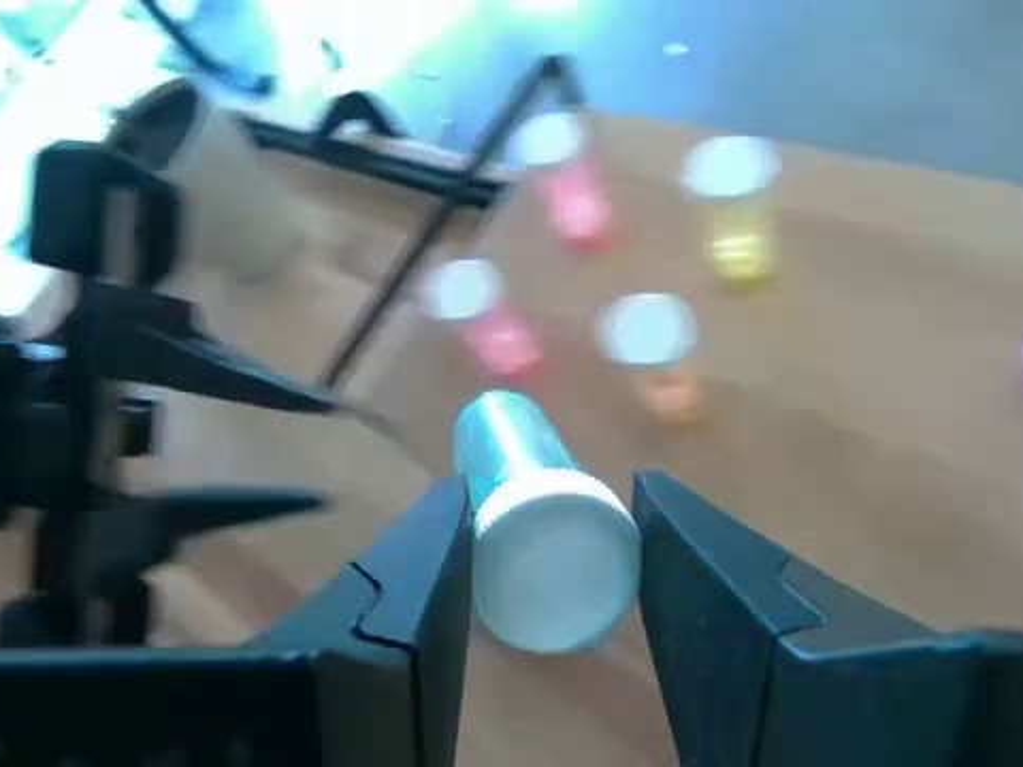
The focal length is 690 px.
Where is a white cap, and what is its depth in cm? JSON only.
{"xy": [557, 540], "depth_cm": 9.3}
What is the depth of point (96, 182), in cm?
23.0
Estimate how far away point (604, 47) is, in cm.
188.1
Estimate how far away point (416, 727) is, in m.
0.060
